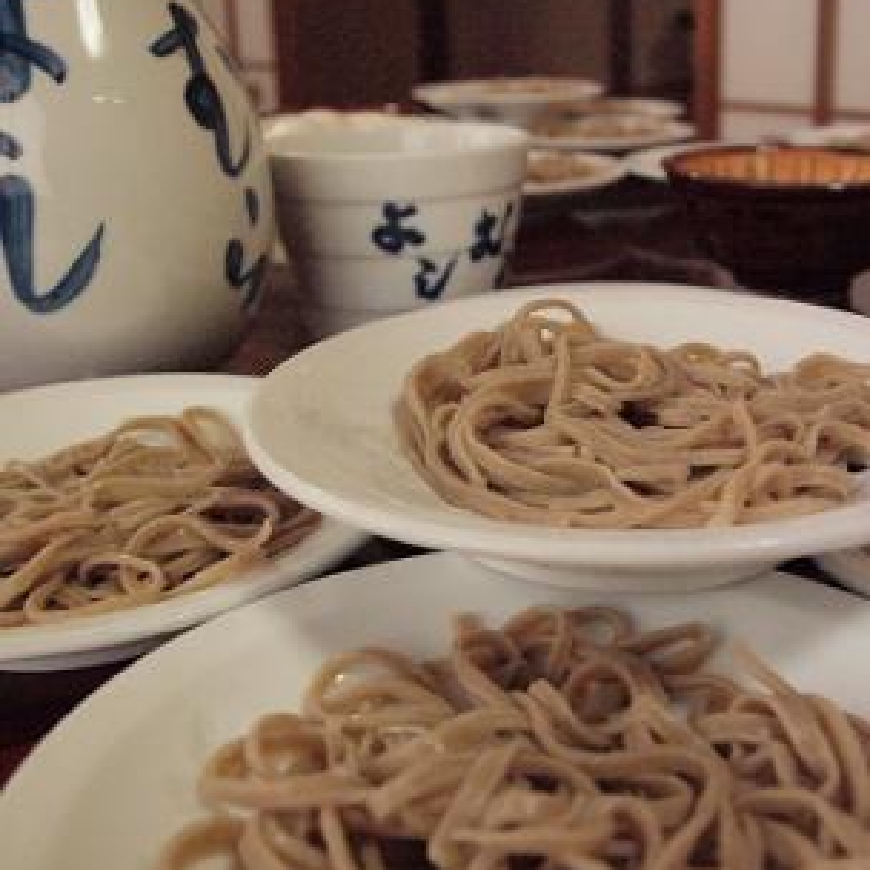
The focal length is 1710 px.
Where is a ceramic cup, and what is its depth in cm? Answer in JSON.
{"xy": [393, 210], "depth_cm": 47.6}
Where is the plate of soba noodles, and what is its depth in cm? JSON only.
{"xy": [636, 433], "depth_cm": 38.7}
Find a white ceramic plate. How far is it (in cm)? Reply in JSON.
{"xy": [390, 496], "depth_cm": 31.9}
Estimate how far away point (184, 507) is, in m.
0.39
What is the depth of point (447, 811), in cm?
29.4
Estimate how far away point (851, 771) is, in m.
0.30
